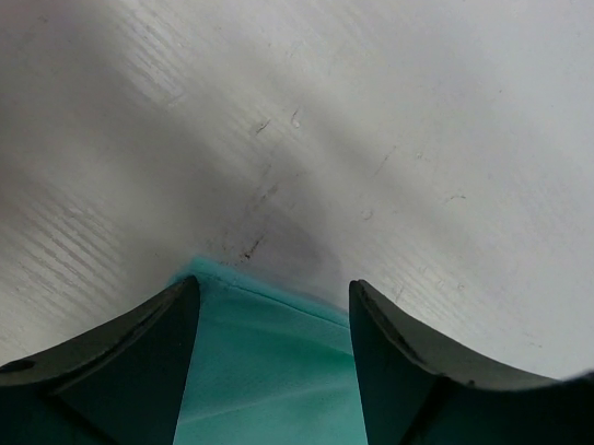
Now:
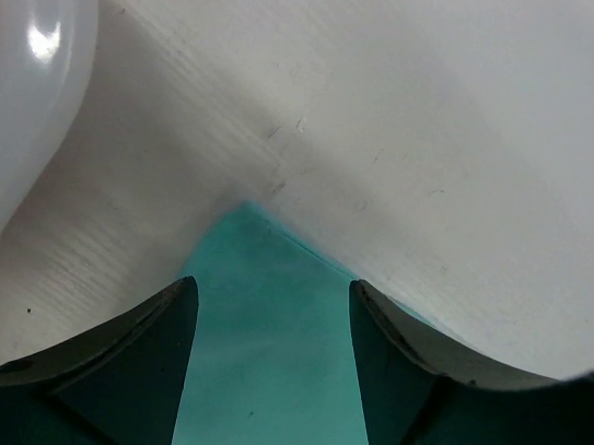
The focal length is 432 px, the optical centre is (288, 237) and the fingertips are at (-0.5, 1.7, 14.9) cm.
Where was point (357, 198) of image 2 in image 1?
[362, 205]
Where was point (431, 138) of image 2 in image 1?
[452, 134]
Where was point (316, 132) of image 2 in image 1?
[315, 126]
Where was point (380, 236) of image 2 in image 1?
[388, 249]
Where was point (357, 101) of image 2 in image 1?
[365, 89]
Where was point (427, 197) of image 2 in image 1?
[444, 203]
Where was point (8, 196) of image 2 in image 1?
out of view
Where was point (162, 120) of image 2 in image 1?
[127, 112]
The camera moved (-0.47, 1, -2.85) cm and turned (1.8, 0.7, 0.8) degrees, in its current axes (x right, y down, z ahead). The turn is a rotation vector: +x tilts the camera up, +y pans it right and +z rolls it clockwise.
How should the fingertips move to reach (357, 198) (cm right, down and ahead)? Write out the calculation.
Match in image 1: (362, 205)
Lens distortion: small
Corrected for the turn = (362, 205) rotated by (-1.8, -0.7, -0.8) degrees = (356, 218)
Disparity in y = 218 - 198 = 20 px
Pixels from centre = 218 - 237 = -19 px
Depth = (focal length × move down - pixels from centre × move ahead) / disparity = (432 × 1 - (-19) × (-2.85)) / 20 = (432 - 54.15) / 20 = 377.85 / 20 = 18.9 cm
Right of the camera = (x - centre x) × depth / focal length = (357 - 288) × 18.9 / 432 = 3.0 cm
Down from the camera = (y - centre y) × depth / focal length = (198 - 237) × 18.9 / 432 = -1.7 cm
Offset = (right, down, depth) - fingertips = (3.0, -1.7, 18.9) - (-0.5, 1.7, 14.9) = (3.5, -3.4, 4.0) cm
Would closing now pinch that exact spot? no
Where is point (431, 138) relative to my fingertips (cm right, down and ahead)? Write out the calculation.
Match in image 1: (452, 134)
Lens distortion: small
Corrected for the turn = (452, 134) rotated by (-1.8, -0.7, -0.8) degrees = (444, 146)
Disparity in x = 444 - 431 = 13 px
Pixels from centre = 444 - 288 = 156 px
Depth = (focal length × move right - pixels from centre × move ahead) / disparity = (432 × (-0.47) - 156 × (-2.85)) / 13 = (-203.04 - (-444.6)) / 13 = 241.56 / 13 = 18.6 cm
Right of the camera = (x - centre x) × depth / focal length = (431 - 288) × 18.6 / 432 = 6.2 cm
Down from the camera = (y - centre y) × depth / focal length = (138 - 237) × 18.6 / 432 = -4.3 cm
Offset = (right, down, depth) - fingertips = (6.2, -4.3, 18.6) - (-0.5, 1.7, 14.9) = (6.7, -6.0, 3.7) cm
Would closing now pinch that exact spot? no
